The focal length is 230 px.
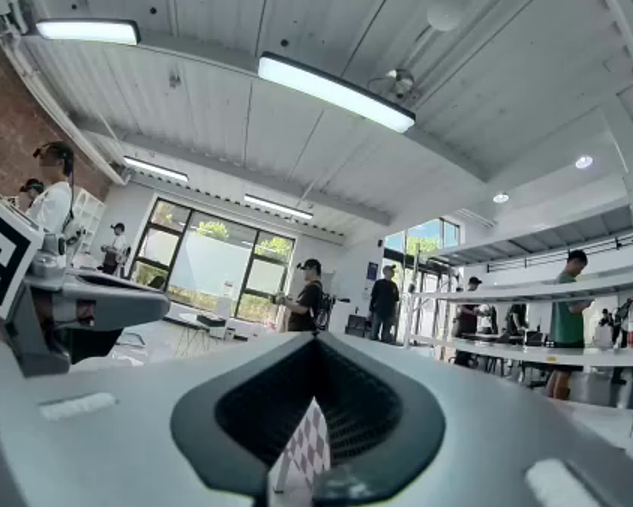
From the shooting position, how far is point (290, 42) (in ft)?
3.824

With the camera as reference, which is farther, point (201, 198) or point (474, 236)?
point (474, 236)

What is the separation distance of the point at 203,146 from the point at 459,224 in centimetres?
763.7

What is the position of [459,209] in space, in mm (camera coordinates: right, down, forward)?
(1740, -499, 2439)

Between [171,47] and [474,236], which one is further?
[474,236]

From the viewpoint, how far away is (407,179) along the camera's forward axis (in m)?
2.584

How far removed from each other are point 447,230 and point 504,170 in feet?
18.305

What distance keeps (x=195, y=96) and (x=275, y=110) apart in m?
0.855

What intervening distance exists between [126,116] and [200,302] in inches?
146.09

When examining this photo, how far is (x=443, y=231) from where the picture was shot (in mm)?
6733

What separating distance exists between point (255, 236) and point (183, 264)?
67.15 inches

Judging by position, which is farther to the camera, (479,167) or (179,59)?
(479,167)

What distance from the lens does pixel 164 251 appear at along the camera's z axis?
4.398 meters

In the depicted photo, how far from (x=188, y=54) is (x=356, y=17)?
1.210 m

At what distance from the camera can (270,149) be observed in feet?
8.262

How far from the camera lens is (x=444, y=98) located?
1.362 metres

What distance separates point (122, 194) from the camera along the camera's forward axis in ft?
12.953

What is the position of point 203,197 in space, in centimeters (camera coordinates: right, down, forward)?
(-244.0, -116.2, 445.2)

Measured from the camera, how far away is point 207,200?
14.739 ft

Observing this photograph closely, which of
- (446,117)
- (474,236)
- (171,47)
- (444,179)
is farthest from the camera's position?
(474,236)

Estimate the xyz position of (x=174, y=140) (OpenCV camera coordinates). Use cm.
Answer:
(-198.5, -152.0, 258.8)

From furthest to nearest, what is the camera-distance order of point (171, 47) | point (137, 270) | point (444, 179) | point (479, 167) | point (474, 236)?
point (474, 236)
point (137, 270)
point (444, 179)
point (479, 167)
point (171, 47)

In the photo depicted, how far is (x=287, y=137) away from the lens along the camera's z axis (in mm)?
2242
